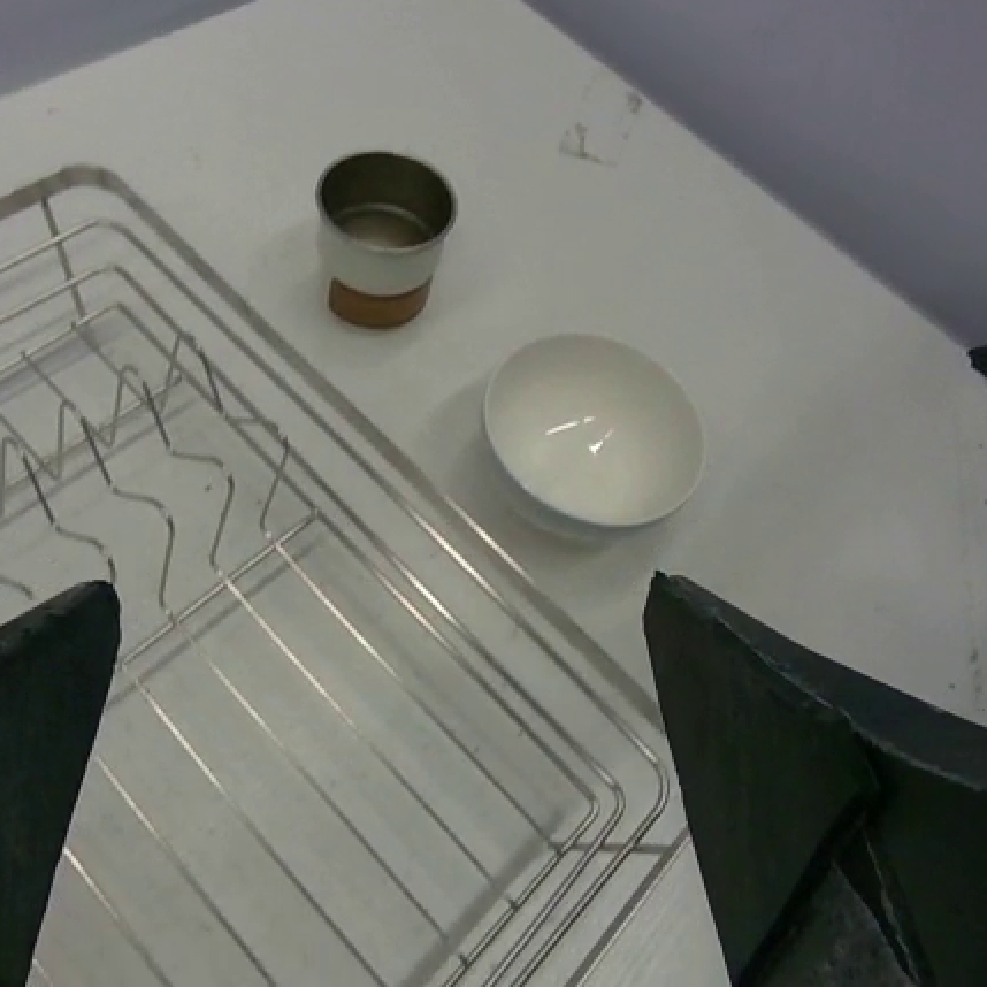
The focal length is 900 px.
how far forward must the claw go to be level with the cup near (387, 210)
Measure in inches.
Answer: That'd be 15.0 inches.
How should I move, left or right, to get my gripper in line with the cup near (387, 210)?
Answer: Left.
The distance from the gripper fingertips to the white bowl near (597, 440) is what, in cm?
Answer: It's 39.7 centimeters.
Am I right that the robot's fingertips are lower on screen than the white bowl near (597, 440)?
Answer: Yes.
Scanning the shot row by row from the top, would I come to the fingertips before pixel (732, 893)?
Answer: Yes.
